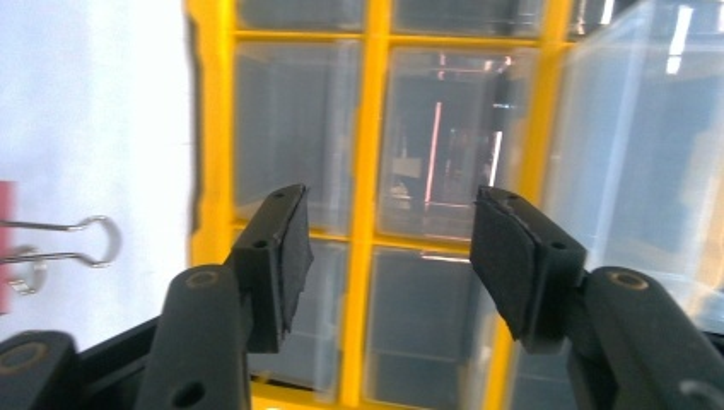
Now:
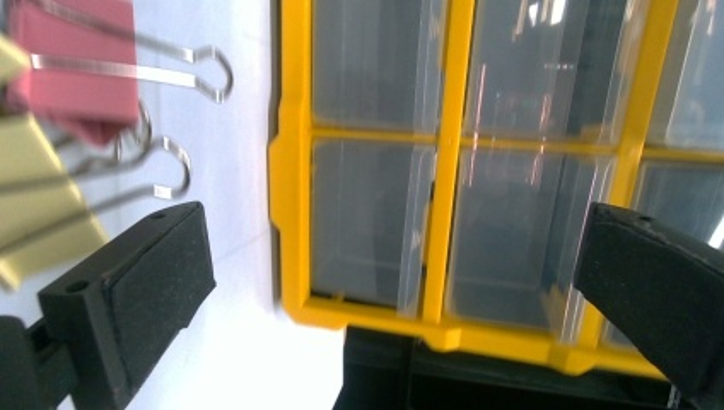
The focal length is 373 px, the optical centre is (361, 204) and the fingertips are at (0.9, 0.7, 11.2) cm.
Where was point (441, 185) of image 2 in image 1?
[354, 280]
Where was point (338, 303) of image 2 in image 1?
[263, 384]
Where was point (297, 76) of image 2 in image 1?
[218, 175]
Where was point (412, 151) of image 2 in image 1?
[327, 249]
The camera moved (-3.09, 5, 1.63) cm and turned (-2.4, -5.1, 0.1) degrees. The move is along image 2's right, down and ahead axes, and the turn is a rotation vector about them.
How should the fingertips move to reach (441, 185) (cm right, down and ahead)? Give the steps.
Same point in image 1: (354, 280)
Lens distortion: small
Without the rotation = (354, 280) rotated by (2.4, 5.1, -0.1) degrees = (387, 264)
Disparity in y = 264 - 185 = 79 px
Pixels from centre = 264 - 204 = 60 px
Depth = (focal length × move down - pixels from centre × move ahead) / disparity = (373 × 5 - 60 × 1.63) / 79 = (1865 - 97.8) / 79 = 1767.2 / 79 = 22.4 cm
Right of the camera = (x - centre x) × depth / focal length = (441 - 361) × 22.4 / 373 = 4.8 cm
Down from the camera = (y - centre y) × depth / focal length = (185 - 204) × 22.4 / 373 = -1.1 cm
Offset = (right, down, depth) - fingertips = (4.8, -1.1, 22.4) - (0.9, 0.7, 11.2) = (3.9, -1.8, 11.2) cm
Between the fingers? no
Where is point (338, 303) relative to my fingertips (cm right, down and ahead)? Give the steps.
Same point in image 1: (263, 384)
Lens distortion: small
Without the rotation = (263, 384) rotated by (2.4, 5.1, -0.1) degrees = (300, 362)
Disparity in y = 362 - 303 = 59 px
Pixels from centre = 362 - 204 = 158 px
Depth = (focal length × move down - pixels from centre × move ahead) / disparity = (373 × 5 - 158 × 1.63) / 59 = (1865 - 257.54) / 59 = 1607.46 / 59 = 27.2 cm
Right of the camera = (x - centre x) × depth / focal length = (338 - 361) × 27.2 / 373 = -1.7 cm
Down from the camera = (y - centre y) × depth / focal length = (303 - 204) × 27.2 / 373 = 7.2 cm
Offset = (right, down, depth) - fingertips = (-1.7, 7.2, 27.2) - (0.9, 0.7, 11.2) = (-2.6, 6.5, 16.0) cm
Between the fingers? no
